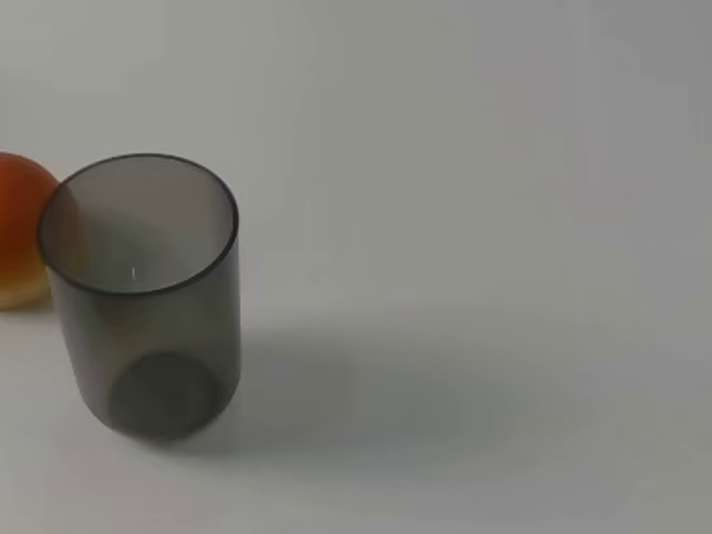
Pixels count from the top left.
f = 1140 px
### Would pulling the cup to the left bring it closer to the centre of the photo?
No.

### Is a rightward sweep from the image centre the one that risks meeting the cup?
No.

